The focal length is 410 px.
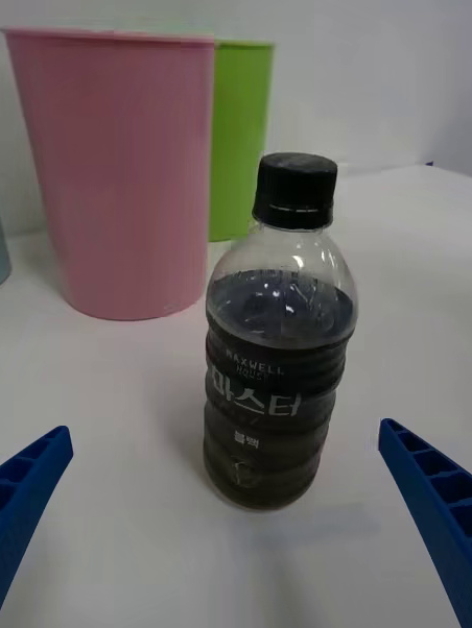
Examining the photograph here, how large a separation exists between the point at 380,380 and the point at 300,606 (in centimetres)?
18.0

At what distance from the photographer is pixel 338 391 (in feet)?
1.026

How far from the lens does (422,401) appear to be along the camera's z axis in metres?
0.307

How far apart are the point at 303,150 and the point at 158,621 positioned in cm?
72.8

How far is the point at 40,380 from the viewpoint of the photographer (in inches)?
12.26

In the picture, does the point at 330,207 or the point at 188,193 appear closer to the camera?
the point at 330,207

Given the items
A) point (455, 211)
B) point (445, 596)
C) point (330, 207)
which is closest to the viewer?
point (330, 207)

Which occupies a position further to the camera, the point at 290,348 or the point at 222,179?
the point at 222,179

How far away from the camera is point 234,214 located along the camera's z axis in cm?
53.4

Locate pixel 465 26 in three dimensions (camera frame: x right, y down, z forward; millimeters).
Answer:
(447, -562, 810)

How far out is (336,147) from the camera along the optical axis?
2.577 ft

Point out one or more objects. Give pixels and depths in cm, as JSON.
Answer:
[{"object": "bottle", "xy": [278, 338], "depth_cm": 16.2}, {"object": "black cap", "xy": [296, 188], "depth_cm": 14.6}, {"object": "pink bin", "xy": [121, 172], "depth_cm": 30.8}]

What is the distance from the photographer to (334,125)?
756 mm

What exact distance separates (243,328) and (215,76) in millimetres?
370

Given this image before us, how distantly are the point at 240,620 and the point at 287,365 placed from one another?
0.399ft

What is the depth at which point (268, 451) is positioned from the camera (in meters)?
0.199

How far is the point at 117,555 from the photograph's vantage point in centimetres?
20.6

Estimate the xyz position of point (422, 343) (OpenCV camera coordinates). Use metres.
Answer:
(0.166, 0.027, 0.367)
